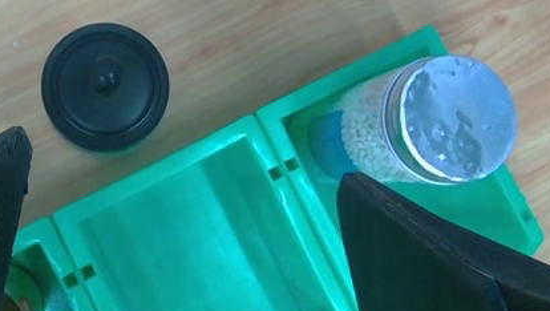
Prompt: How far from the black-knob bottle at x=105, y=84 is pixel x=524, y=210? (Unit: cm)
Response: 25.2 cm

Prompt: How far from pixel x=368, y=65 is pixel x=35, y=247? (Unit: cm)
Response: 21.2 cm

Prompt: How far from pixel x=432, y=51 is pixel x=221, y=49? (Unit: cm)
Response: 13.5 cm

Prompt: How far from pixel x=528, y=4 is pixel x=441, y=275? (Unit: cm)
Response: 41.8 cm

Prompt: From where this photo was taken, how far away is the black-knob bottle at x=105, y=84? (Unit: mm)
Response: 260 mm

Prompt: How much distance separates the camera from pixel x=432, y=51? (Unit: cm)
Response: 34.7 cm

